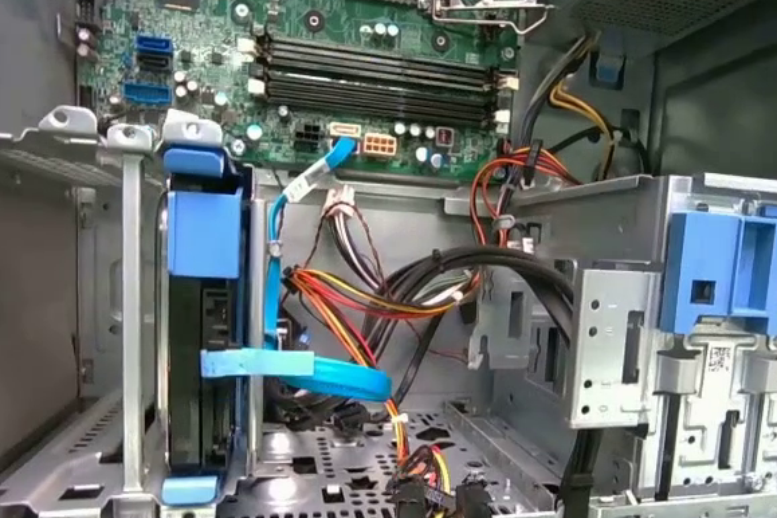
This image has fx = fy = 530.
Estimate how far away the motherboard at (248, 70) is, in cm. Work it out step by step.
Actual size: about 24.0 cm
Edges: (77, 63), (515, 83)
Apparent size = sqrt((515 - 77)^2 + (83 - 63)^2) = 438 px
Distance = focal length * actual size / apparent size = 530 * 24.0 / 438 = 29.0 cm
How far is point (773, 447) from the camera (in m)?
0.228
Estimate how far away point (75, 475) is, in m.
0.186
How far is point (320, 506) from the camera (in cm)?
21.0
